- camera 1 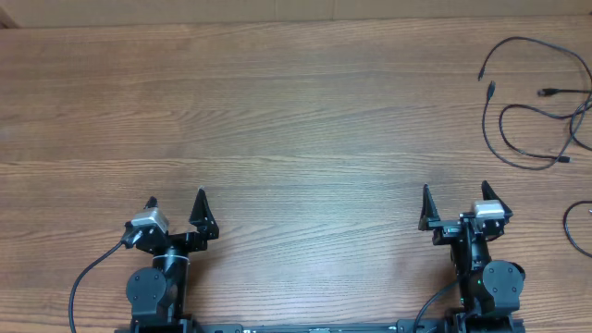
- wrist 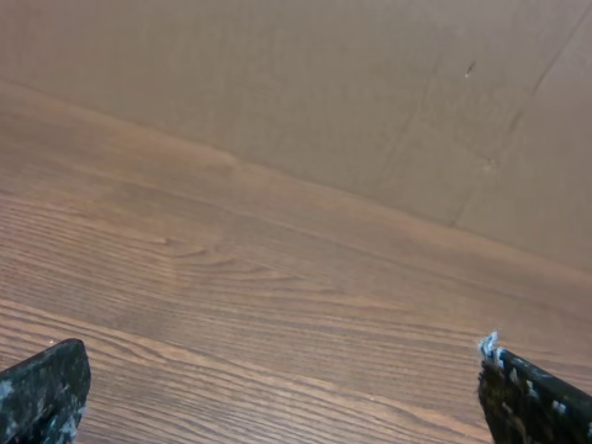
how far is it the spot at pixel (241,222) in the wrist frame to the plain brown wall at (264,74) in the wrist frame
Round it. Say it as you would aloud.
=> nine inches
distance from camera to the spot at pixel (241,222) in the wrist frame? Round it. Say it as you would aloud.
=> eighteen inches
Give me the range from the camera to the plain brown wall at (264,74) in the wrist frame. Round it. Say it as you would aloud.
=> twenty-two inches
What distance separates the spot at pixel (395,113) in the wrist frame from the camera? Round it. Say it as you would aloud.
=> twenty-three inches
